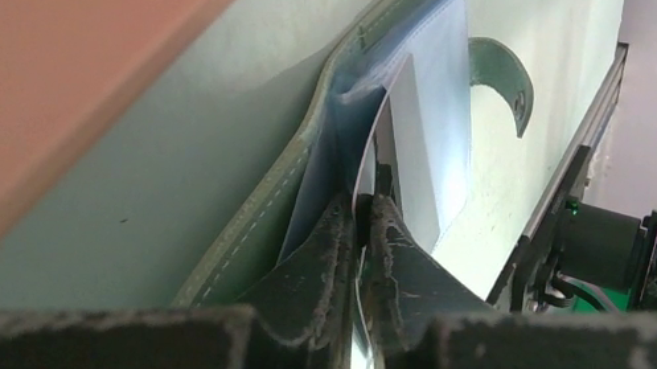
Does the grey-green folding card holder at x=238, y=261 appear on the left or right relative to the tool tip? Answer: left
